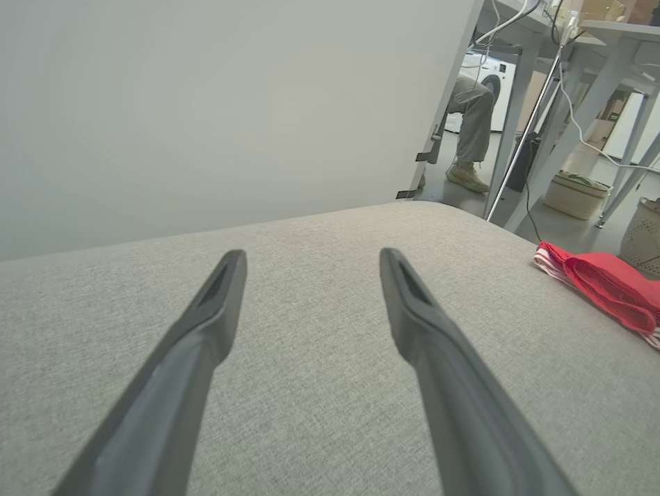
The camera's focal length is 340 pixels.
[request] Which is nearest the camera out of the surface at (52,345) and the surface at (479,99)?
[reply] The surface at (52,345)
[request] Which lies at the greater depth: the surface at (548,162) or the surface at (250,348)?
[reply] The surface at (548,162)
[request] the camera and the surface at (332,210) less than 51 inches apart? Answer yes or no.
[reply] Yes
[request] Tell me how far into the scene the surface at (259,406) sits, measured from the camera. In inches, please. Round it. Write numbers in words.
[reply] Seven inches
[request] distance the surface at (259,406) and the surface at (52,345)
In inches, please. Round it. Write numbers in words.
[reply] Five inches
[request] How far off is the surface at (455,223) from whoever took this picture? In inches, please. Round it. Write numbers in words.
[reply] Twenty-one inches
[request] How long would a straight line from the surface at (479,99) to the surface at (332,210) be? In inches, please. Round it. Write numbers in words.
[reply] Sixty-eight inches
